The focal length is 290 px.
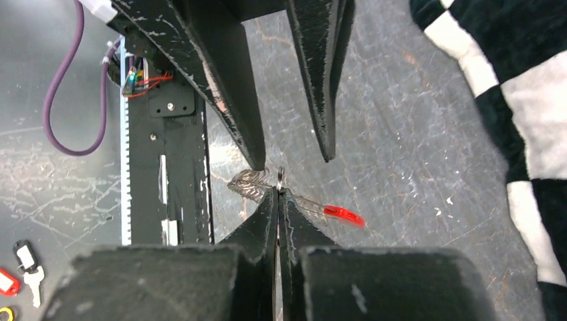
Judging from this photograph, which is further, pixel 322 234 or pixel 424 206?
pixel 424 206

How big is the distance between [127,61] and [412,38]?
18.22 inches

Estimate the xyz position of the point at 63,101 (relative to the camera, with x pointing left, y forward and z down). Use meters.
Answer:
(0.339, 0.443, -0.093)

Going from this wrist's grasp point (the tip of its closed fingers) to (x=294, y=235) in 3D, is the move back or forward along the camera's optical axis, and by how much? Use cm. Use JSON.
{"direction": "back", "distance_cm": 6.4}

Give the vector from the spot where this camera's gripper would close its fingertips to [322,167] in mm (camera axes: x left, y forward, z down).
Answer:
(-62, 283, -8)

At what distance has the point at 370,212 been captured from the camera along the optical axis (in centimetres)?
42.2

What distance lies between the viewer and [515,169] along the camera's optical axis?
409 mm

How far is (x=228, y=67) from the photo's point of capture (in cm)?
12.3

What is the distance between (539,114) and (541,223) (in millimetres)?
145

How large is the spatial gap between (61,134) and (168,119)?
0.163 meters

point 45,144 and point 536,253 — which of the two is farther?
point 45,144

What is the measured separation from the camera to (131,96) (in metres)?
0.435

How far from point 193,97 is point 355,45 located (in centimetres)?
27.1

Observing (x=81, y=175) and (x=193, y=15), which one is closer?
(x=193, y=15)

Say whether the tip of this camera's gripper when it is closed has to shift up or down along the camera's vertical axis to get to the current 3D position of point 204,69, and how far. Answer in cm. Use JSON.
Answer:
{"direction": "up", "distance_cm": 5.2}

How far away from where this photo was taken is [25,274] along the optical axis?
39.6 cm

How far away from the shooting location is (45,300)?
0.395 meters

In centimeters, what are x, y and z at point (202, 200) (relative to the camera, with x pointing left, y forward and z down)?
(11.6, 42.3, 5.7)

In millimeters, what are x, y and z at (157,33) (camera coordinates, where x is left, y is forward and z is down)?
(43, 100, -45)

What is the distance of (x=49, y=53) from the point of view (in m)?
0.456

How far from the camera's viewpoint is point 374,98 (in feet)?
1.481

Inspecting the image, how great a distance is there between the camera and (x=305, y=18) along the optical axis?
0.094m

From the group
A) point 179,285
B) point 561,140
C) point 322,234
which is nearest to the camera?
point 179,285

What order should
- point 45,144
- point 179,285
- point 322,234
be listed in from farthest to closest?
point 45,144
point 322,234
point 179,285

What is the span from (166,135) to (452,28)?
0.463m

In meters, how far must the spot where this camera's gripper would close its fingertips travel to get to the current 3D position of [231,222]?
0.287

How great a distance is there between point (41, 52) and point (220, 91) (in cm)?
51.5
